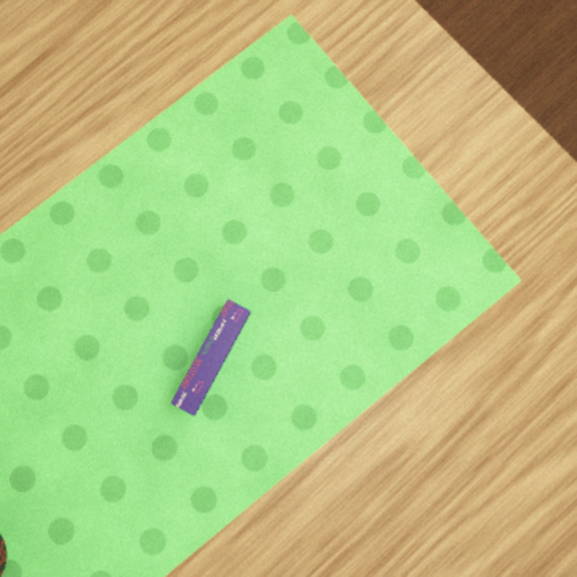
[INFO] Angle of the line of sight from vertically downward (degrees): 9°
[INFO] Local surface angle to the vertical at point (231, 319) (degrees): 90°
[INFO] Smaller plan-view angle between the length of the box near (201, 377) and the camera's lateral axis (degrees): 62°
